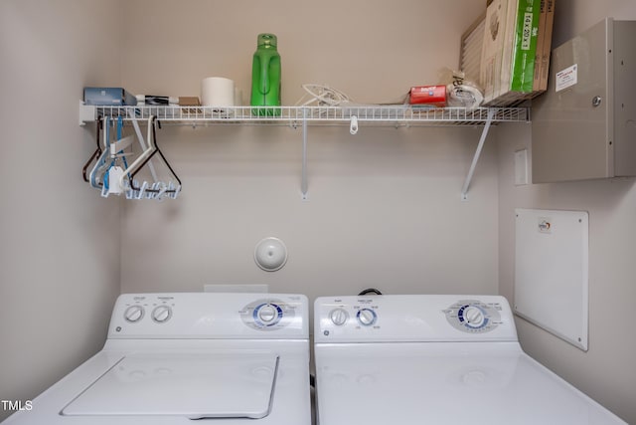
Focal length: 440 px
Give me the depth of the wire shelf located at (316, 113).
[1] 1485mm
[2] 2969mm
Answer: 1
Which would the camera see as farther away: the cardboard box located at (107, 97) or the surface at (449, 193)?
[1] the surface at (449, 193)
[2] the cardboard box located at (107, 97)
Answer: 1
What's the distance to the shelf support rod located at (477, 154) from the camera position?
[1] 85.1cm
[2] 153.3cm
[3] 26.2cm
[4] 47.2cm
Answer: 2
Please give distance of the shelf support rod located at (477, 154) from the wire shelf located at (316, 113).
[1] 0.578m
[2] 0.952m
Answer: 1
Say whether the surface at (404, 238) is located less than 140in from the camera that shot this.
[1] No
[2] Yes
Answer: 2
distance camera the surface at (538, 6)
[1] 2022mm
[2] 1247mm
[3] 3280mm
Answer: 2
